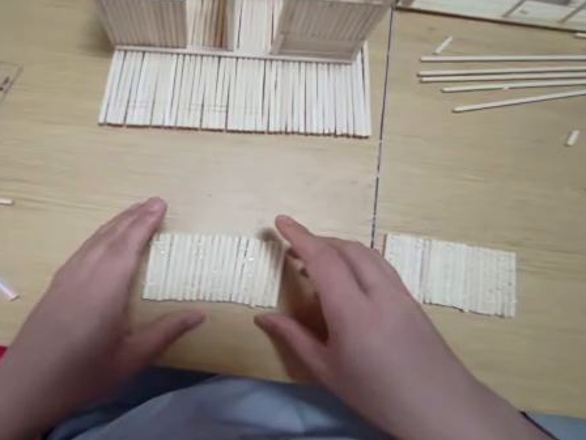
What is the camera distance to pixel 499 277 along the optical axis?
0.333m

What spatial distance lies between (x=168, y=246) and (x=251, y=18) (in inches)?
10.35

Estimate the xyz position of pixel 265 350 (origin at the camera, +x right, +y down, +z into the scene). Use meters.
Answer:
(-0.021, 0.114, 0.288)

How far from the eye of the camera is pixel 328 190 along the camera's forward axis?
321mm

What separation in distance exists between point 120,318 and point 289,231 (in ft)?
0.381

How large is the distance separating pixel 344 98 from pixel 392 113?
1.77 inches

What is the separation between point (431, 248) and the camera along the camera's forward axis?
12.90 inches

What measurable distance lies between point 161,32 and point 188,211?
0.184 m

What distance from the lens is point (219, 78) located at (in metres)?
0.319

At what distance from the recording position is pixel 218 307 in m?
0.285

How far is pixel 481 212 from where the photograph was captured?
1.141 feet

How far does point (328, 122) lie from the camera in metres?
0.332

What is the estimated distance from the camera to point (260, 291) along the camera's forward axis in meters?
0.292

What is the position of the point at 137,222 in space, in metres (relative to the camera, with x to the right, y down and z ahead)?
(-0.093, 0.002, 0.236)

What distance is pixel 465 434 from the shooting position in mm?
223

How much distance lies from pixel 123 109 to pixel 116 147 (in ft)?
0.135

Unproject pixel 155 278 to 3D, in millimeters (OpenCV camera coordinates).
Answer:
(-95, 53, 278)
